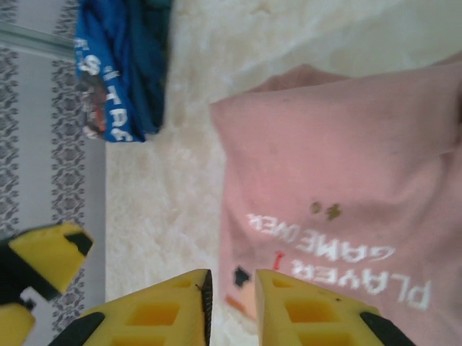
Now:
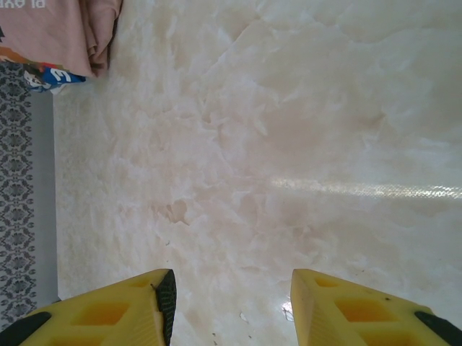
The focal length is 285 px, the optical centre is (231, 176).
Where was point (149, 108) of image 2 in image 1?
[222, 197]
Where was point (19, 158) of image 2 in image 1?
[72, 196]
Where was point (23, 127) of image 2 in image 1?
[77, 165]
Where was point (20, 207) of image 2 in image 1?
hidden
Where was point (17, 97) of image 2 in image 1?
[73, 136]
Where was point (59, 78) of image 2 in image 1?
[119, 138]
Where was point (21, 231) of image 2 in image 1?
hidden
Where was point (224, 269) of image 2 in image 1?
out of view
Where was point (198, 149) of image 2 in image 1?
hidden
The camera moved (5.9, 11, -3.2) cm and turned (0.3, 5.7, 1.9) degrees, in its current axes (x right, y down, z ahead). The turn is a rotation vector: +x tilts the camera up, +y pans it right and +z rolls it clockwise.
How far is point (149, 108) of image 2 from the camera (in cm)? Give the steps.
In image 1: (222, 197)
Lens distortion: small
Without the rotation = (222, 197) rotated by (-0.3, -5.7, -1.9) degrees = (194, 199)
Shift in y = 199 − 108 = 91 px
Pixels from centre = 199 − 176 = 23 px
Depth = (focal length × move down − pixels from centre × move ahead) ÷ shift = (285 × 11 − 23 × (-3.2)) ÷ 91 = (3135 − (-73.6)) ÷ 91 = 3208.6 ÷ 91 = 35.3 cm
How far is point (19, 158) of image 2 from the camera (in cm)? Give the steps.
In image 1: (72, 196)
Lens distortion: small
Without the rotation = (72, 196) rotated by (-0.3, -5.7, -1.9) degrees = (33, 205)
Shift in y = 205 − 158 = 47 px
Pixels from centre = 205 − 176 = 29 px
Depth = (focal length × move down − pixels from centre × move ahead) ÷ shift = (285 × 11 − 29 × (-3.2)) ÷ 47 = (3135 − (-92.8)) ÷ 47 = 3227.8 ÷ 47 = 68.7 cm
